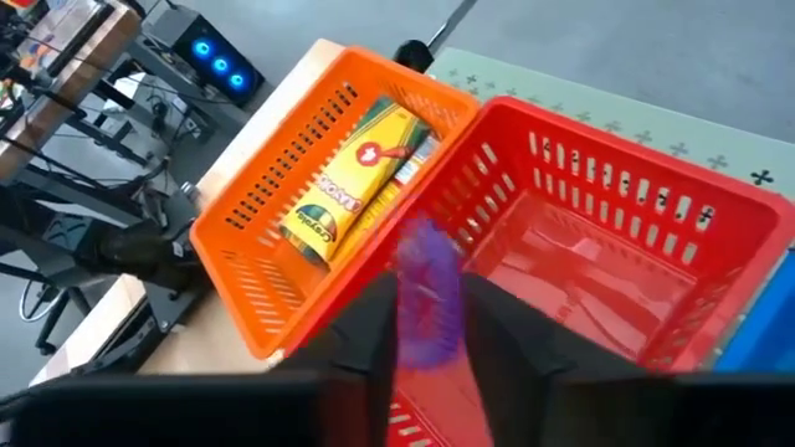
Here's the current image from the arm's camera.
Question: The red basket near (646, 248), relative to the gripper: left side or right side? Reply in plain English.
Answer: My answer: right.

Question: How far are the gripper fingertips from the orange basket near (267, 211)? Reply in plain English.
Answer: Around 17.6 cm, I'd say.

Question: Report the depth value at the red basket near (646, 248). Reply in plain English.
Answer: Around 17.0 cm.

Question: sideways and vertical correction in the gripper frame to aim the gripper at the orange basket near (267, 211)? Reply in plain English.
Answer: Move the gripper 9.2 cm left and 3.0 cm down.

